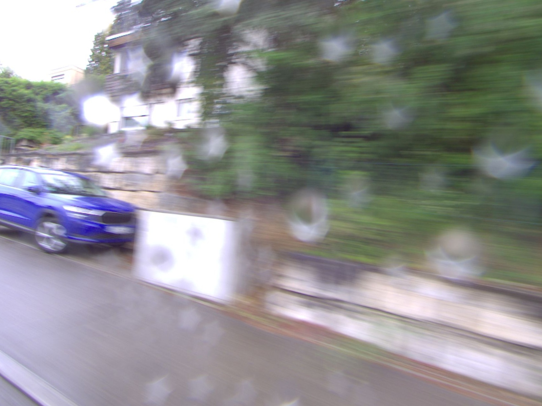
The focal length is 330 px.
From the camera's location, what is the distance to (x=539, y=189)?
13.3 feet

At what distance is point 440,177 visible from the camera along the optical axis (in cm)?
514

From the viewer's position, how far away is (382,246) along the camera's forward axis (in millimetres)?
4719

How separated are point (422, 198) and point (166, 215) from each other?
12.3 ft

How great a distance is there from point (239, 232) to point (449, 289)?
263cm

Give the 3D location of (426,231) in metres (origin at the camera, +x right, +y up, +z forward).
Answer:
(2.03, -0.36, 4.47)

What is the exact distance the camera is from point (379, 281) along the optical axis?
152 inches

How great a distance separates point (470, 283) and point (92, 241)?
6.14 metres

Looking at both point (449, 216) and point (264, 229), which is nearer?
point (449, 216)

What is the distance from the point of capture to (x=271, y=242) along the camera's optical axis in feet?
18.2

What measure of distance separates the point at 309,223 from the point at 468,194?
243 centimetres

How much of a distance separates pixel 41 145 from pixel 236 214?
14.9 meters

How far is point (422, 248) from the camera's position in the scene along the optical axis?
4420 mm

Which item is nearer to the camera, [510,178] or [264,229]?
[510,178]

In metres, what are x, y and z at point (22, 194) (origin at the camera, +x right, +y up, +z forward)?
(-5.30, 0.19, 6.89)

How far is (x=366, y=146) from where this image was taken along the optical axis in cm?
972

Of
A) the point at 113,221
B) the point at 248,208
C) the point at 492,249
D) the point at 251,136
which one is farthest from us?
the point at 113,221

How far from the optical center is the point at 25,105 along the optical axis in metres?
16.3

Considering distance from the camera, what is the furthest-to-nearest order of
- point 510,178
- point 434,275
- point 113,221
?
point 113,221 → point 510,178 → point 434,275

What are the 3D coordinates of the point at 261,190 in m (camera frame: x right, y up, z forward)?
(-0.20, 0.22, 6.34)

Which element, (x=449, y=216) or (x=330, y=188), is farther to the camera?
(x=330, y=188)

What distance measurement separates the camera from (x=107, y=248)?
7752 millimetres

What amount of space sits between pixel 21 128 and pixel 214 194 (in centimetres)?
1563
